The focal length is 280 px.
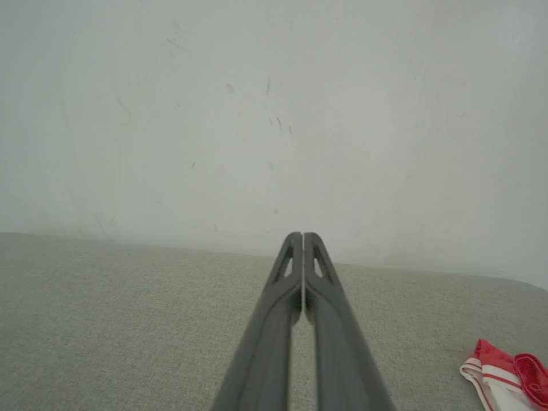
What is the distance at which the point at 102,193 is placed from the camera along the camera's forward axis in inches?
23.53

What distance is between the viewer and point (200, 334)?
0.302 meters

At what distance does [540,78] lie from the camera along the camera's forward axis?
33.8cm

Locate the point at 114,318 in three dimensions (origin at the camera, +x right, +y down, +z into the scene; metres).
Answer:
(-0.176, 0.126, 0.328)

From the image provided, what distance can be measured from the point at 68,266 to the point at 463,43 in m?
0.635

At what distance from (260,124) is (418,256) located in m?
0.369

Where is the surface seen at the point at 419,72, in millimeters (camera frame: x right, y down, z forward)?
(205, -190, 375)

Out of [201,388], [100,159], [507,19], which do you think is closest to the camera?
[201,388]

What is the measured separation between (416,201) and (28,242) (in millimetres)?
654

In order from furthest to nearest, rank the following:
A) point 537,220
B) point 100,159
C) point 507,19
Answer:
point 100,159
point 537,220
point 507,19

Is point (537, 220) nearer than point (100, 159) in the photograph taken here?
Yes

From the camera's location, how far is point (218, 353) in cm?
27.8

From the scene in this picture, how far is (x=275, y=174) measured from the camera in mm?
494

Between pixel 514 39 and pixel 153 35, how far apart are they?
1.691 ft

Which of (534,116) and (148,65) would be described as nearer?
(534,116)

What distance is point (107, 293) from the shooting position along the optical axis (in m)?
0.369

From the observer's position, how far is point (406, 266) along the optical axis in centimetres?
51.3

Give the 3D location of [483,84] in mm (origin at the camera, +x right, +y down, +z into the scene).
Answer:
(294, -171, 360)

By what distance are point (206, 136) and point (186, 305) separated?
27.6cm

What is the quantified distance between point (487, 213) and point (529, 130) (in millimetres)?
144

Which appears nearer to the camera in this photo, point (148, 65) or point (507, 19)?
point (507, 19)

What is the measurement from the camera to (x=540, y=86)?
13.47 inches

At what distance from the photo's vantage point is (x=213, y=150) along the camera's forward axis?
0.500 metres
